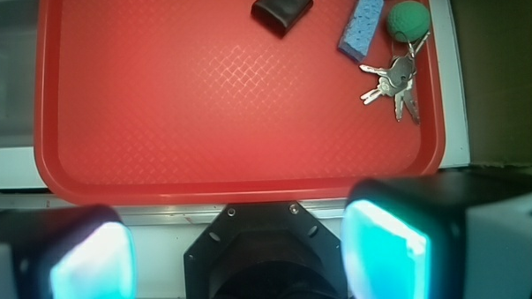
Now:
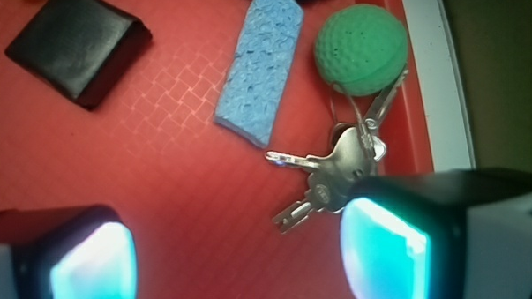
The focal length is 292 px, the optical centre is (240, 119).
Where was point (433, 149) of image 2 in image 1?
[441, 77]
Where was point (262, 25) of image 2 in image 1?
[365, 5]
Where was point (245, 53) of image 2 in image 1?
[358, 16]
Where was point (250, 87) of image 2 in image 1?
[359, 31]
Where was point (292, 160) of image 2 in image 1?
[372, 69]
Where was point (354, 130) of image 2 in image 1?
[402, 58]
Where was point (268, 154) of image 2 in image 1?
[361, 66]
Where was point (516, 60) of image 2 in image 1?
[483, 32]
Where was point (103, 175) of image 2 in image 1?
[284, 68]
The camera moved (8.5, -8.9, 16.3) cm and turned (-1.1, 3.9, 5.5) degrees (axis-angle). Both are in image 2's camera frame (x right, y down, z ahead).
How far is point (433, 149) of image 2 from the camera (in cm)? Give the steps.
Same point in image 1: (441, 77)
Lens distortion: too large to triangulate
Depth ≈ 15.8 cm
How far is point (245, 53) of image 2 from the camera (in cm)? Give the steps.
Same point in image 1: (358, 16)
Lens distortion: small
Corrected for the turn = (358, 16) rotated by (1.1, -3.9, -5.5) degrees = (326, 2)
Shift in x = 326 - 245 = 81 px
Pixels from centre = 326 - 240 = 86 px
Depth = (focal length · move right - pixels from centre · move ahead) / shift = (292 · 8.5 - 86 · 16.3) / 81 = (2482 - 1401.8) / 81 = 1080.2 / 81 = 13.3 cm
